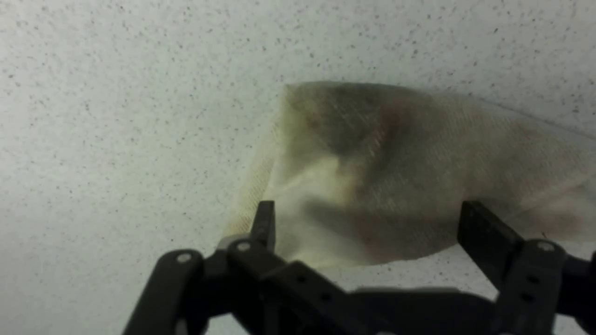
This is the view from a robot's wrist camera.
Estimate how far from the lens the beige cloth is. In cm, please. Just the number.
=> 18.6
